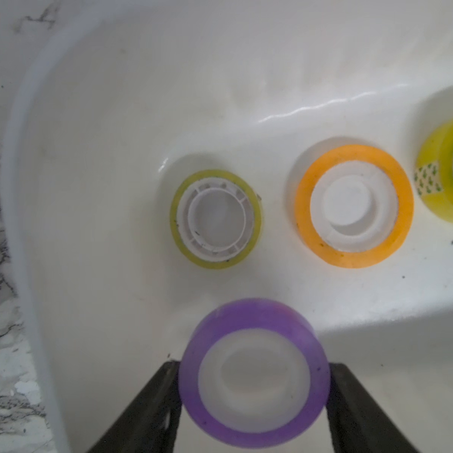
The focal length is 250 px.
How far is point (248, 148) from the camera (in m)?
0.12
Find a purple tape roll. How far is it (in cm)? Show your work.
Position in the image: (242, 313)
Opposite edges: (186, 409), (318, 340)
Size in the image = √((318 - 186)² + (409 - 340)²) = 149 px
True size ≈ 4.7 cm
Distance = focal length × true size / size in the image = 250 × 4.7 / 149 = 7.9 cm
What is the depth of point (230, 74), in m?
0.09
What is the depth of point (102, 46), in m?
0.07
